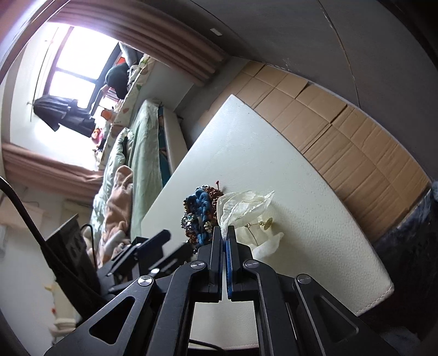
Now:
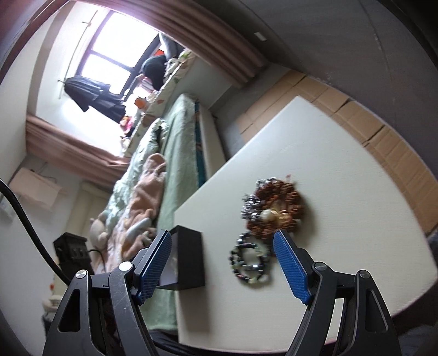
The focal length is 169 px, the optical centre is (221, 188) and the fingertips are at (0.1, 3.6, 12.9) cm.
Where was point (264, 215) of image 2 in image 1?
[195, 223]
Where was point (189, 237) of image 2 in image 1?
[148, 247]
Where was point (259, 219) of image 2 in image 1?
[192, 227]
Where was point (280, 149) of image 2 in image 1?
[213, 154]
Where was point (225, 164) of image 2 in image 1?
[174, 173]
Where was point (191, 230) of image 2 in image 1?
[149, 240]
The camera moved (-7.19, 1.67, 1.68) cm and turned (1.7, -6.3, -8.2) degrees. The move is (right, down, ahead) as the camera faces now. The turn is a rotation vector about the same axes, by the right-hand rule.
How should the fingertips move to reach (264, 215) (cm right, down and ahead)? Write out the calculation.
In image 1: (195, 223)
Lens distortion: small
Without the rotation = (195, 223) rotated by (-1.7, 6.3, 8.2) degrees = (209, 225)
Parallax in x = 209 - 264 = -55 px
Pixels from centre = 209 - 221 = -12 px
Depth = (focal length × move right - pixels from centre × move ahead) / parallax = (169 × (-7.19) - (-12) × 1.68) / (-55) = (-1215.11 - (-20.16)) / (-55) = -1194.95 / (-55) = 21.7 cm
Right of the camera ≈ 5.7 cm
Down from the camera ≈ 3.6 cm
Offset = (right, down, depth) - fingertips = (5.7, 3.6, 21.7) - (0.1, 3.6, 12.9) = (5.6, 0.0, 8.8) cm
Would the fingertips close on that exact spot? no
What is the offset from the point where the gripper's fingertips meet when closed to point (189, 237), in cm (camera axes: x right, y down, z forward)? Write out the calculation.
In image 1: (148, 247)
Lens distortion: too large to triangulate
Depth ≈ 31.1 cm
Right of the camera ≈ -6.3 cm
Down from the camera ≈ 9.4 cm
Offset = (right, down, depth) - fingertips = (-6.3, 9.4, 31.1) - (0.1, 3.6, 12.9) = (-6.4, 5.8, 18.2) cm
Would the fingertips close on that exact spot? no
